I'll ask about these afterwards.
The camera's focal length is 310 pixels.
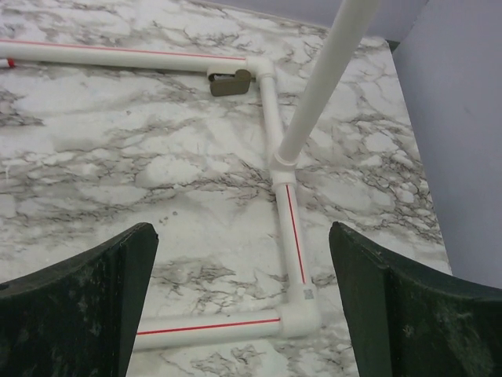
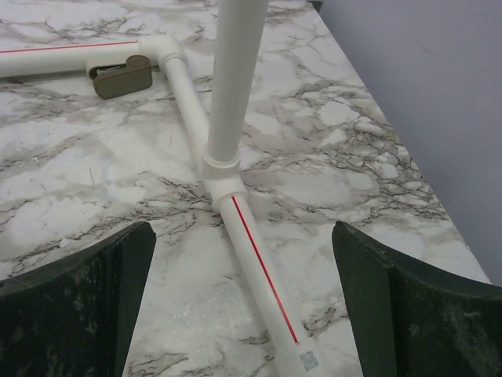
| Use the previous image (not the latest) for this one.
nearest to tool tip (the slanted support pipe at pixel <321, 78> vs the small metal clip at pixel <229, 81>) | the slanted support pipe |
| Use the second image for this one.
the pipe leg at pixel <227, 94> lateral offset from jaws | left by 1.0 cm |
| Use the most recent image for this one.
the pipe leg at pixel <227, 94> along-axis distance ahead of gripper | 9.1 cm |
